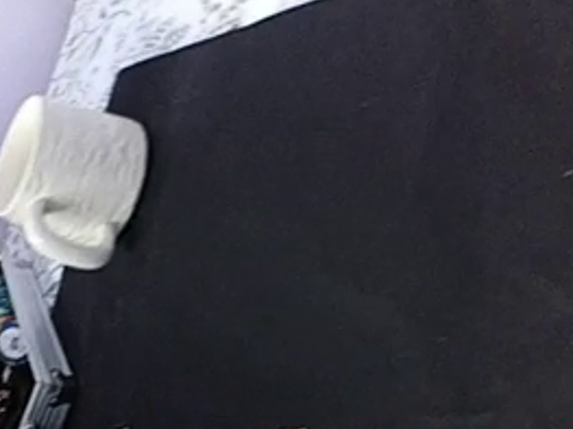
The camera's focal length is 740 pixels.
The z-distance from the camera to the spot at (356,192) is 33.4 centimeters.
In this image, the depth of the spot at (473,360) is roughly 25.8 centimeters.
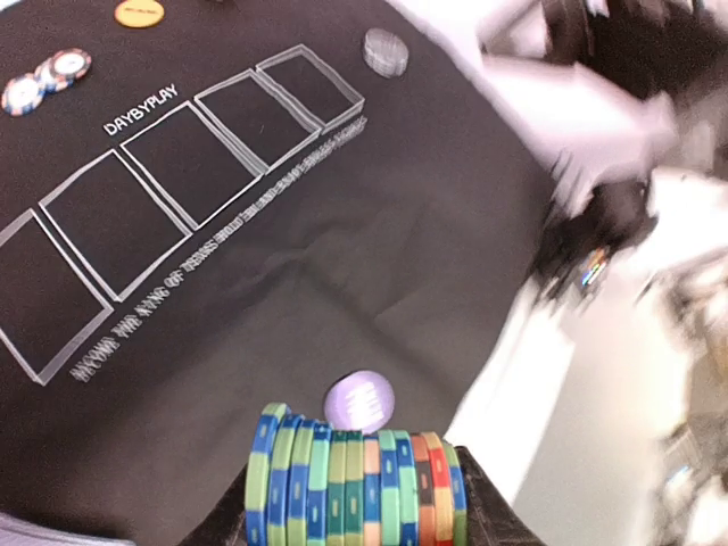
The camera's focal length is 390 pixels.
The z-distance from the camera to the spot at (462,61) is 52.5 centimeters.
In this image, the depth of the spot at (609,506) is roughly 38.5 centimeters.
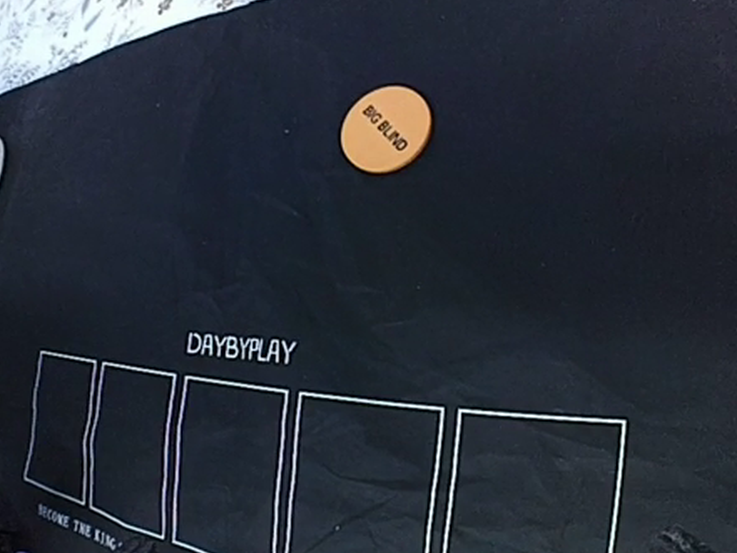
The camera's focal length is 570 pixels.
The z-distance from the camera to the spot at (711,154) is 21.2 centimeters.
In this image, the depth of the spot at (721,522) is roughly 17.8 centimeters.
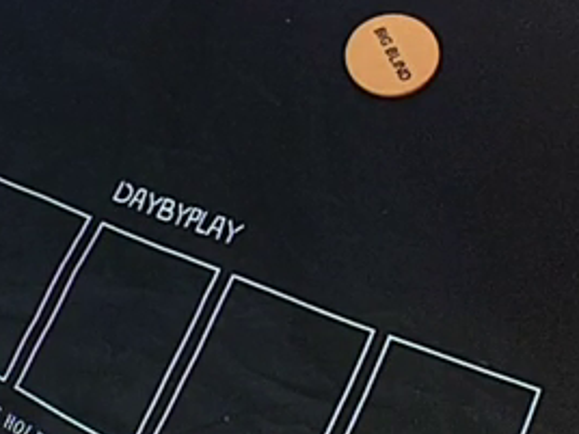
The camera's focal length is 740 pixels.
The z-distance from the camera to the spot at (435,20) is 37.2 centimeters.
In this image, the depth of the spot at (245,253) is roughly 34.3 centimeters.
